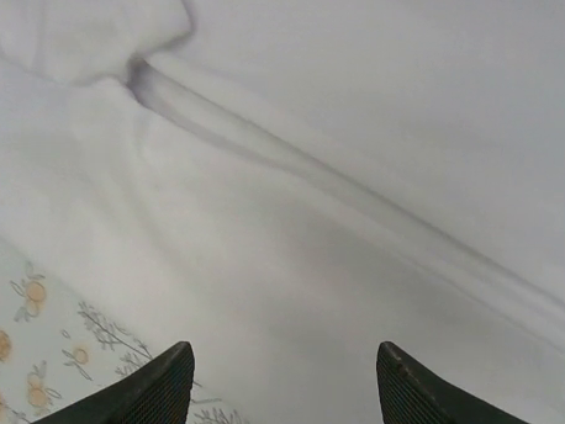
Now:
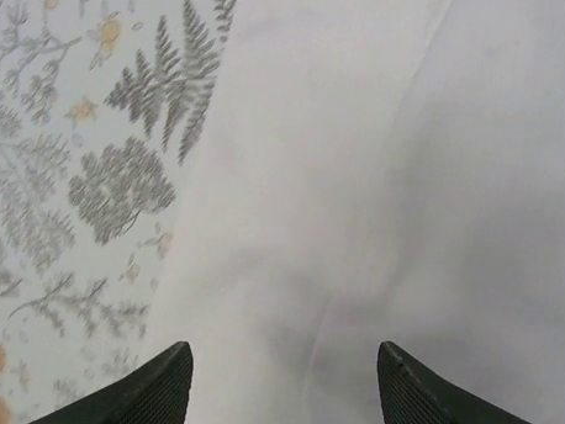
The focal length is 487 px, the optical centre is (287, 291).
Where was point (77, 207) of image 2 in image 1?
out of view
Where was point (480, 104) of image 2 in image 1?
out of view
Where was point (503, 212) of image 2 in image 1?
out of view
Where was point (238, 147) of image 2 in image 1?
out of view
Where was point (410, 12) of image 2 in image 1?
out of view
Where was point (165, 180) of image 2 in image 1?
out of view
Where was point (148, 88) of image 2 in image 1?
out of view
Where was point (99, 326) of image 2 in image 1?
out of view
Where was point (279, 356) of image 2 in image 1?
out of view
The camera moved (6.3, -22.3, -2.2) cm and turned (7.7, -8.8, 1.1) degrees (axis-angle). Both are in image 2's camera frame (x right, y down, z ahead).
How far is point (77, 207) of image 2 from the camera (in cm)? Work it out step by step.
In image 1: out of view, so can't triangulate
Depth by eye ≈ 27.3 cm
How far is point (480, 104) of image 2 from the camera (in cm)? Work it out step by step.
In image 1: out of view, so can't triangulate
Depth by eye ≈ 17.9 cm
